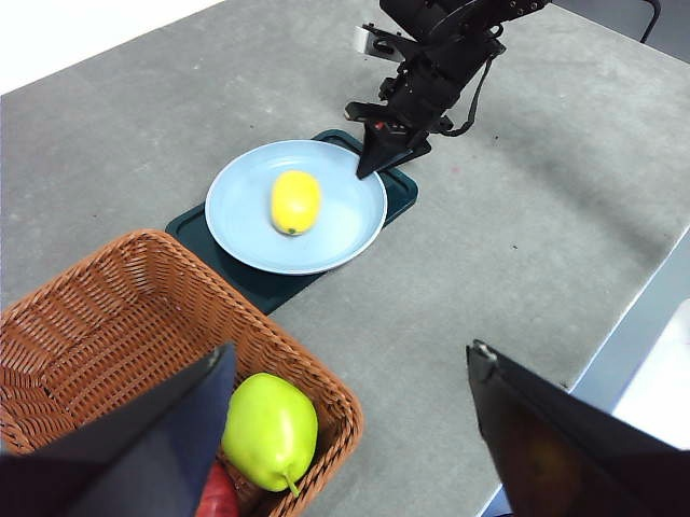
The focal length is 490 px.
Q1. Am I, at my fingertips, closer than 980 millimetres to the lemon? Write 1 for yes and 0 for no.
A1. 1

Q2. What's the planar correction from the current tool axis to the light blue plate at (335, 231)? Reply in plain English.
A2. Go 21 millimetres left and 94 millimetres down.

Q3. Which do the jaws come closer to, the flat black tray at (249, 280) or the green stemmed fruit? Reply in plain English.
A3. The green stemmed fruit.

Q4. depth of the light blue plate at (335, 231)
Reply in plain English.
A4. It's about 557 millimetres away.

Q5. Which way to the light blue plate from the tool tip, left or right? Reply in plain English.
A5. That's left.

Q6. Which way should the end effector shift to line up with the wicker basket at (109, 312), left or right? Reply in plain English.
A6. Pretty sure it's left.

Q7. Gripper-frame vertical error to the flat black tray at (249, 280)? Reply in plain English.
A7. Shift 131 millimetres down.

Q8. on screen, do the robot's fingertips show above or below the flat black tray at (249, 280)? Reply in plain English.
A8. The robot's fingertips appear below the flat black tray at (249, 280) in the camera image.

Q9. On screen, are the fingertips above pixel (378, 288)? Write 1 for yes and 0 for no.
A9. 0.

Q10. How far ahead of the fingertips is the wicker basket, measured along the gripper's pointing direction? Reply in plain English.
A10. 321 millimetres more.

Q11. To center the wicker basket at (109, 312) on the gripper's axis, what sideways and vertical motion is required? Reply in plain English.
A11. You'd move 236 millimetres left and 144 millimetres down.

